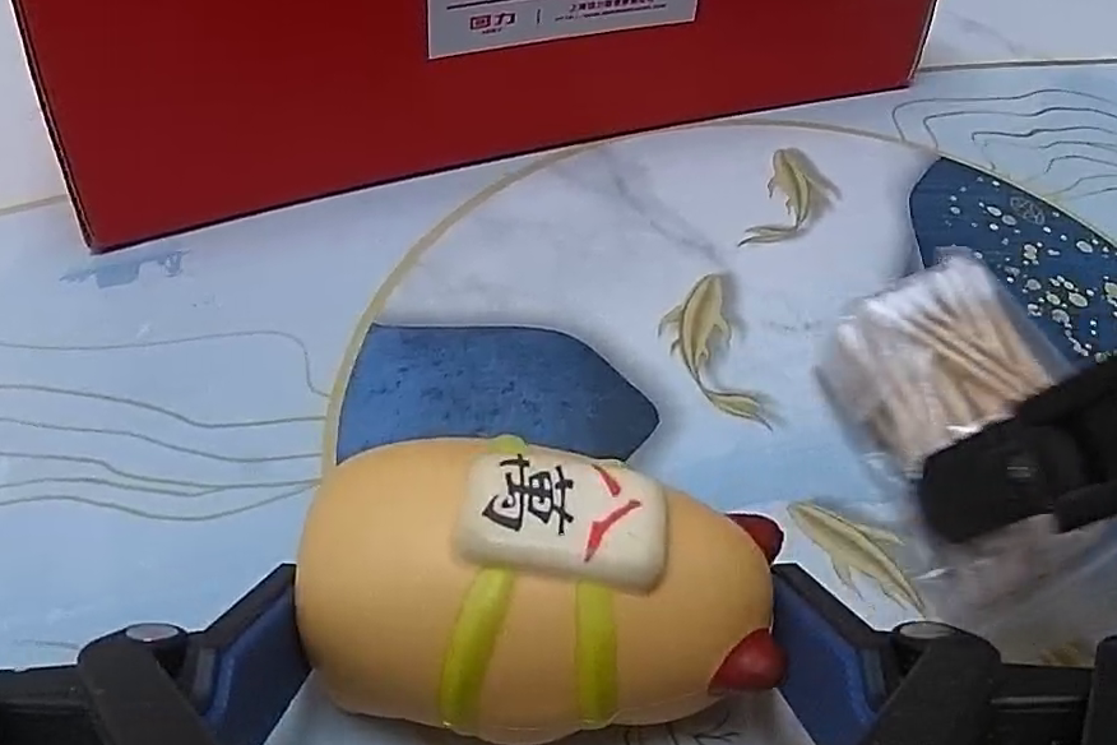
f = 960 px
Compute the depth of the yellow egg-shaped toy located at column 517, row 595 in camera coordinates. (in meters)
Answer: Roughly 0.124 meters.
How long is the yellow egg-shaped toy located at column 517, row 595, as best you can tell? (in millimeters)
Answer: About 69 millimeters.
